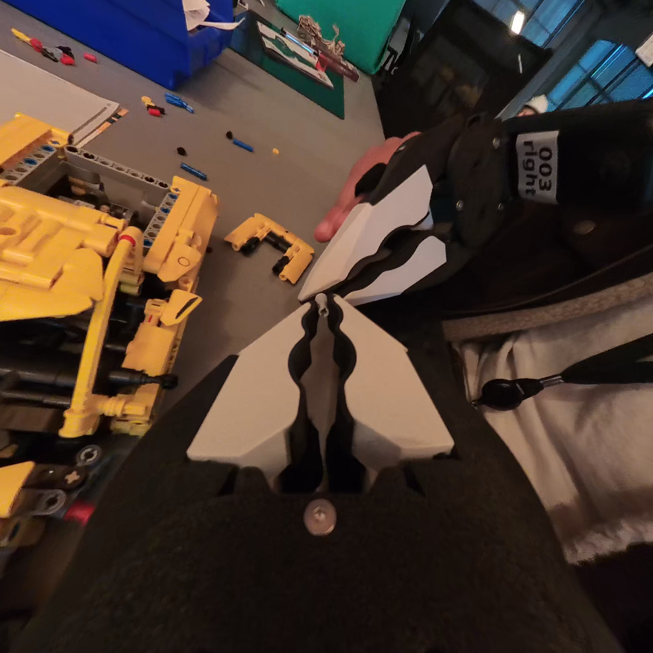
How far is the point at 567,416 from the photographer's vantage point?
234mm

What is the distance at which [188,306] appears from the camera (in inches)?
5.71

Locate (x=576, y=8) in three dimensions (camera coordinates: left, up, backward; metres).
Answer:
(-3.828, 4.870, -4.198)

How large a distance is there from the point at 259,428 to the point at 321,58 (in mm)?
982

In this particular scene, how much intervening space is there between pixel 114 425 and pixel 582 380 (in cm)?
32.7

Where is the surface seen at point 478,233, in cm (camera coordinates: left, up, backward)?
(-10.2, 6.2, -18.4)

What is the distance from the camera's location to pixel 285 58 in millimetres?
617

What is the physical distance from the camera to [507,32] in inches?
33.90

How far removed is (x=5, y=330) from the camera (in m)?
0.108

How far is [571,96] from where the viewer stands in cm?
447.3

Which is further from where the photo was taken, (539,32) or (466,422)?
(539,32)

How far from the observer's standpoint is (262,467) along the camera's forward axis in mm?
66

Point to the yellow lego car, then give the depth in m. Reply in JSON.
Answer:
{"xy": [88, 282], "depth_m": 0.103}

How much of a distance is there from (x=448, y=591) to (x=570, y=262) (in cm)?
32.3

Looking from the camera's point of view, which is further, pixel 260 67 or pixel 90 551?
pixel 260 67

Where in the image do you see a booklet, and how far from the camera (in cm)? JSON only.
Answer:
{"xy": [53, 91], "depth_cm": 24.2}

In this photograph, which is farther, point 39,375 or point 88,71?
point 88,71

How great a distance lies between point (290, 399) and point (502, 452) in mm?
54

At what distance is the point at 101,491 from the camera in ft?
0.404

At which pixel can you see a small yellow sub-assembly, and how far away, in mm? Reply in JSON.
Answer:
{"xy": [273, 231], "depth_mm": 269}

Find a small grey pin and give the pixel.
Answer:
(322, 308)

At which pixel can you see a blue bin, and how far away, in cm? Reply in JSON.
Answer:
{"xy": [141, 35], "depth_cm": 29.1}
